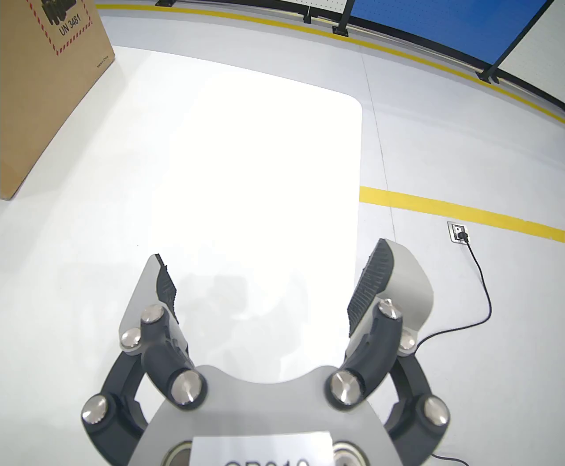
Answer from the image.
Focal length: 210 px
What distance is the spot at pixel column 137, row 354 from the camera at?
around 77 mm
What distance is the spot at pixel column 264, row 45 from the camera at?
around 1498 mm
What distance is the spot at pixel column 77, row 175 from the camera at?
around 253 mm
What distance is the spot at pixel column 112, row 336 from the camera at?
around 193 mm
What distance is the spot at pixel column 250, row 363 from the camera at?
around 192 mm
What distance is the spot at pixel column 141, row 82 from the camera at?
around 329 mm
